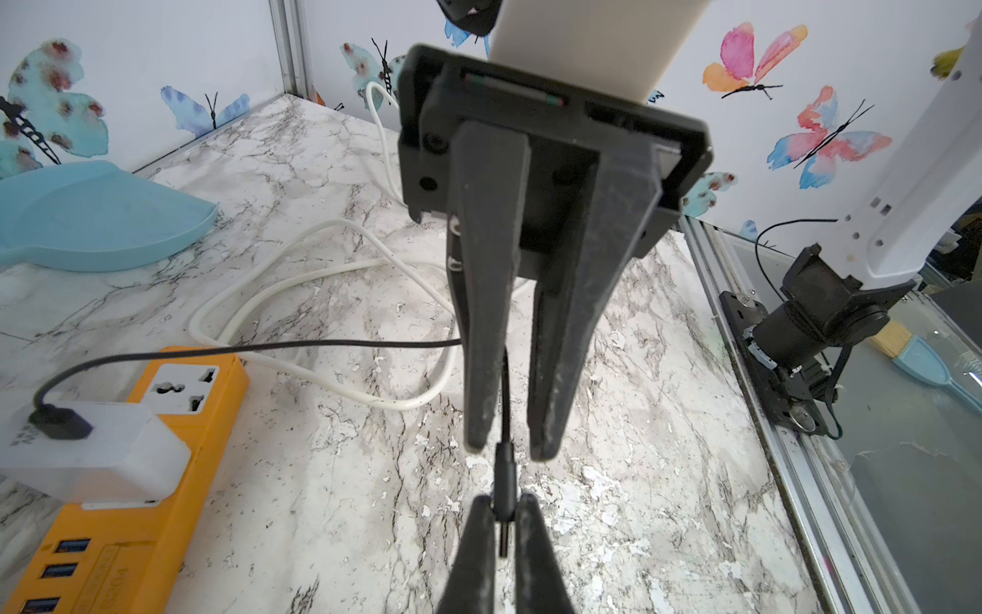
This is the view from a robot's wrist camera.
**Can you confirm the white charger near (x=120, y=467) lies to the right of the end effector?**
No

**what depth is the orange power strip at
Answer in centimeters. Answer in a sentence.**
The orange power strip sits 17.0 cm from the camera.

**Which side would I find the orange power strip on relative to my fingers, left or right? Answer in a sentence.**
Aligning the TCP with the orange power strip requires a shift to the left.

